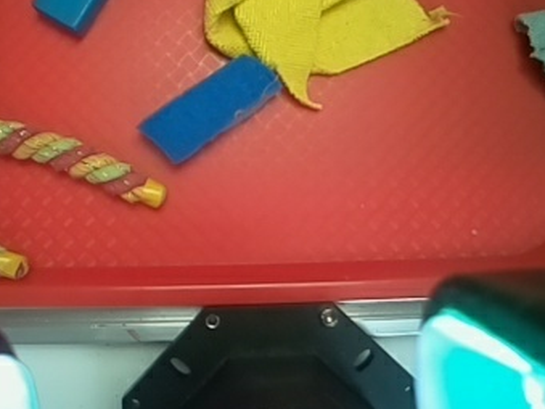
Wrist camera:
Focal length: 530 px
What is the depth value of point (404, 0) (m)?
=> Roughly 0.287 m.
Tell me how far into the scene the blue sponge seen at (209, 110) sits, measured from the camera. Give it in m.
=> 0.265 m, roughly.
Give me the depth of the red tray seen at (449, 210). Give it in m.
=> 0.296 m from the camera.
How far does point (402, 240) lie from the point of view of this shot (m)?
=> The depth is 0.293 m.
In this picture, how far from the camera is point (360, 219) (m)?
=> 0.290 m, roughly.
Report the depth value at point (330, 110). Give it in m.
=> Approximately 0.288 m.
